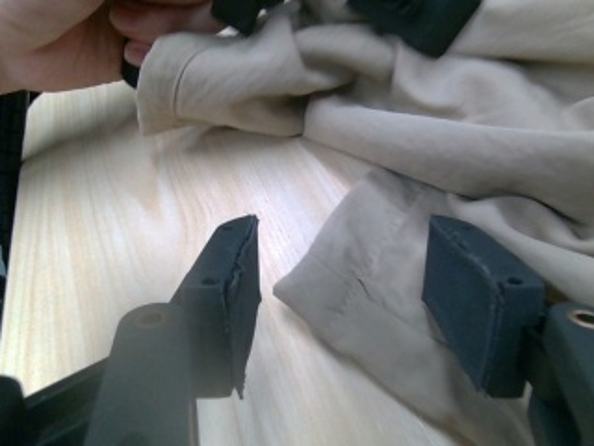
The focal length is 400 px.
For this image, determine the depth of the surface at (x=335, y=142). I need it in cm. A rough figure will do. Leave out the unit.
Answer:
16
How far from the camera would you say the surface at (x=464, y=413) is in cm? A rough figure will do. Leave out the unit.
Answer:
8
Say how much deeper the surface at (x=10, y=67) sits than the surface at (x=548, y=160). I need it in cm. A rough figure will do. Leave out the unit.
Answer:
9
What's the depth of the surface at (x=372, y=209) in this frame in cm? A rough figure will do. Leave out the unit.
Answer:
13
